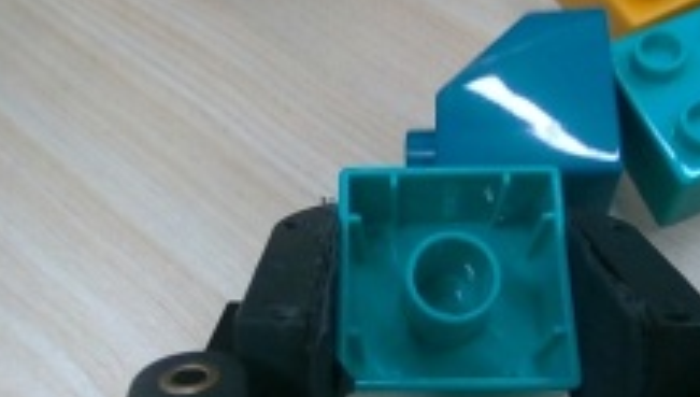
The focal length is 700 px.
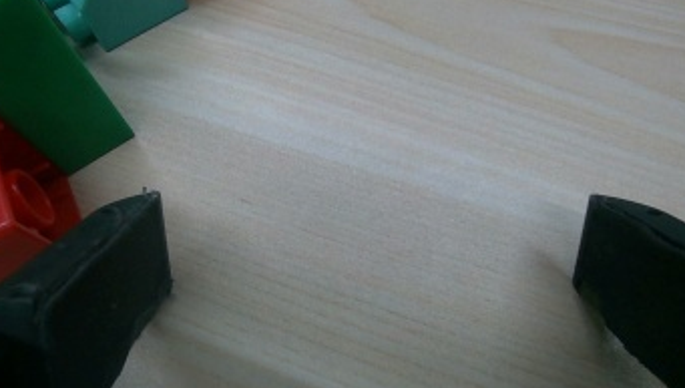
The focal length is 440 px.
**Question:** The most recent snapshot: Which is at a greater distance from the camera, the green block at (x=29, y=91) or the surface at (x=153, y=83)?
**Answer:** surface at (x=153, y=83)

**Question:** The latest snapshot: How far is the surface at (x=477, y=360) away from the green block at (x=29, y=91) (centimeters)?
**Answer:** 10.7

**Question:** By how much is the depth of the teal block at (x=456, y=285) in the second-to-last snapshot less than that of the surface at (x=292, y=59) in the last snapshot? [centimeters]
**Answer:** 3.5

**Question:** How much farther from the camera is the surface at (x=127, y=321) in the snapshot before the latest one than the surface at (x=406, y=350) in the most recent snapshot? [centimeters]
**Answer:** 5.3

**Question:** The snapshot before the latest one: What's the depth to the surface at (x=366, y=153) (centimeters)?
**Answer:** 15.2

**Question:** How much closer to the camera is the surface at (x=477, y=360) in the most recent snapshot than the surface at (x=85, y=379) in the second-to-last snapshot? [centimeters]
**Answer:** 5.0

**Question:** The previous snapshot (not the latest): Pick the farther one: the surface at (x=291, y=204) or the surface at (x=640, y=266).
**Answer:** surface at (x=291, y=204)

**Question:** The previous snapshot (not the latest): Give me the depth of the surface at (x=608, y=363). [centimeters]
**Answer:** 7.7

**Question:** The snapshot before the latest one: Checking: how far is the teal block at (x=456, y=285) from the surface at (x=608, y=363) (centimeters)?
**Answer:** 2.3

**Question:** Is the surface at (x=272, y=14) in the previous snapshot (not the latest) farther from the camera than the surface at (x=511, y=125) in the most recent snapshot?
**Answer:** yes

